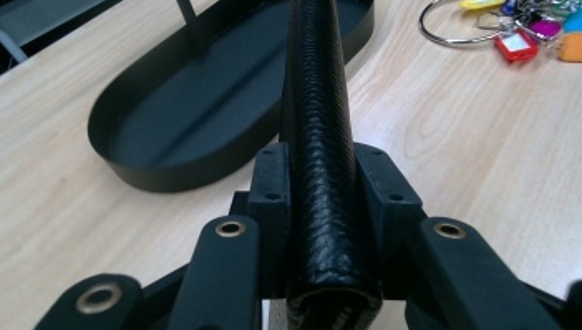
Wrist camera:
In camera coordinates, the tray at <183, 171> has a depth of 24.0 centimeters.
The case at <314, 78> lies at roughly 12.5 centimeters from the camera.
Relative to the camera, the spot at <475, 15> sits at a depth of 32.5 centimeters.
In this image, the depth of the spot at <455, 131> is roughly 24.8 centimeters.
